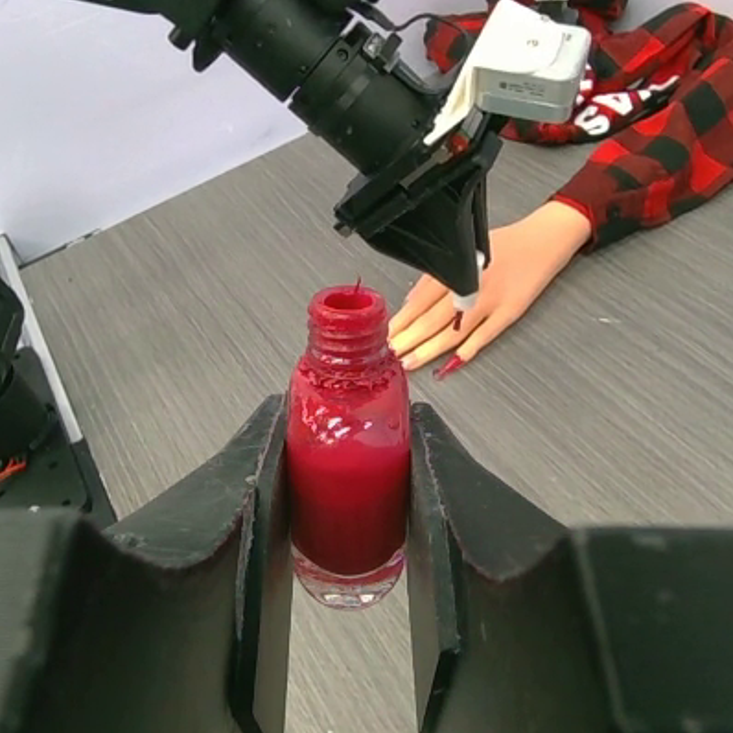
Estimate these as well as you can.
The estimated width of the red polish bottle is 0.019 m.
